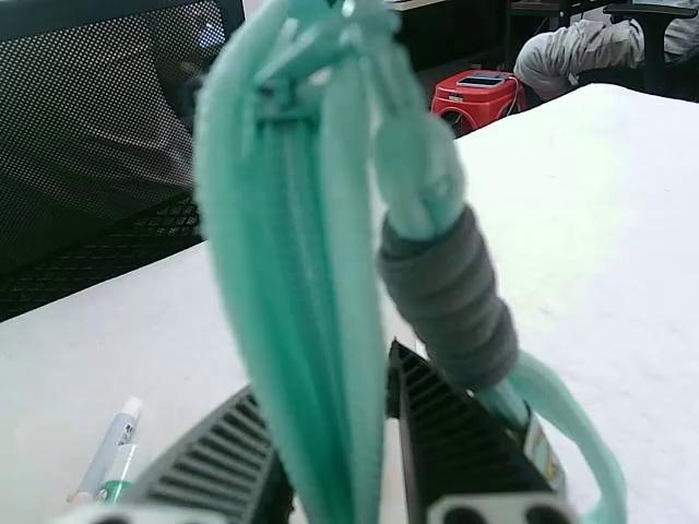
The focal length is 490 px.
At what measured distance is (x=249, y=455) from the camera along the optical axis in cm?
13.0

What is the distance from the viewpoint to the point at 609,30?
1.653 meters

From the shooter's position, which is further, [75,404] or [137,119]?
[137,119]

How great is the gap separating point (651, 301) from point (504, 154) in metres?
0.252

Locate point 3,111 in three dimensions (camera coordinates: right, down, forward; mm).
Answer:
(-405, -175, 574)

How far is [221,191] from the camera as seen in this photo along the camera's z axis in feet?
0.366

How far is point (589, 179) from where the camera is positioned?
0.450 m

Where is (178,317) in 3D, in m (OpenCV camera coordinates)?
(-0.127, 0.041, 0.364)

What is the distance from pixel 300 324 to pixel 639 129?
54.3 cm

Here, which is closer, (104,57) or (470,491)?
(470,491)

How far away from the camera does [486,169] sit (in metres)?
0.494

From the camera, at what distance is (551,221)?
399 mm

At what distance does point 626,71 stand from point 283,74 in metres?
1.935

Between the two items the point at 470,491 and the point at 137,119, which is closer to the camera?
the point at 470,491

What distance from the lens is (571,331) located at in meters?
0.299

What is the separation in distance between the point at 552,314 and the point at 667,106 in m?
0.413

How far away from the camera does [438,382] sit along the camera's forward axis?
0.161 meters
